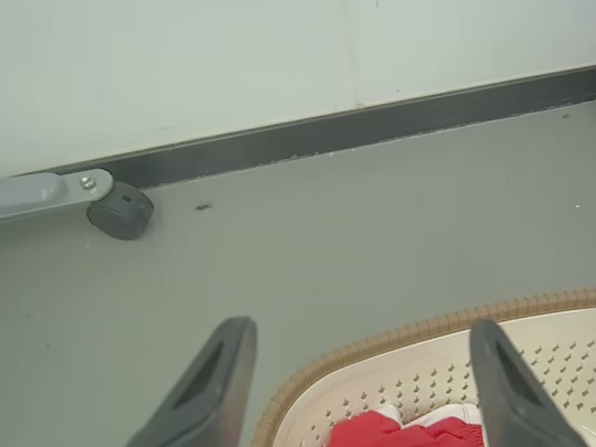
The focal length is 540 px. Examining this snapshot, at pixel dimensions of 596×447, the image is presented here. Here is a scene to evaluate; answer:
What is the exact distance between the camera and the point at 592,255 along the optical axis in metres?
0.509

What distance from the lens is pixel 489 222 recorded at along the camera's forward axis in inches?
21.85

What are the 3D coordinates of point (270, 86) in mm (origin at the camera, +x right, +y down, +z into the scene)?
(-25, -141, 596)

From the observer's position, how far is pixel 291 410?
0.972 feet

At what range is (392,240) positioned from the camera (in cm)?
55.6

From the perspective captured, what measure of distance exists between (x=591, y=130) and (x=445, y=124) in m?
0.175

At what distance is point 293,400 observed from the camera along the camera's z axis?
0.297m

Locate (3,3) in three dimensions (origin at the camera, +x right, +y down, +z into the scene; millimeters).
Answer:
(-246, -183, 505)

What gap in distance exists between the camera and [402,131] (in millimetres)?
652

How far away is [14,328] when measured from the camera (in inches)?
21.36

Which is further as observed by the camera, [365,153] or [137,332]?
[365,153]

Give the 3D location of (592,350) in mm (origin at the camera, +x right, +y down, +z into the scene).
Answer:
(200, 84, 333)

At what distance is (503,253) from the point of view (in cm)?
52.5

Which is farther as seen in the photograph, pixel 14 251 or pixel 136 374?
pixel 14 251

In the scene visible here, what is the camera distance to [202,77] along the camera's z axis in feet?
1.894

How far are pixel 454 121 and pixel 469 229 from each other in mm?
163

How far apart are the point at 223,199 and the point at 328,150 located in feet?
0.449

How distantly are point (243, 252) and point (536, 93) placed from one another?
39.8 cm

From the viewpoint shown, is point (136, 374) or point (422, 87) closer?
point (136, 374)

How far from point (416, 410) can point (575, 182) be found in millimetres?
356

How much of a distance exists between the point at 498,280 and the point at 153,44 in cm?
39.8
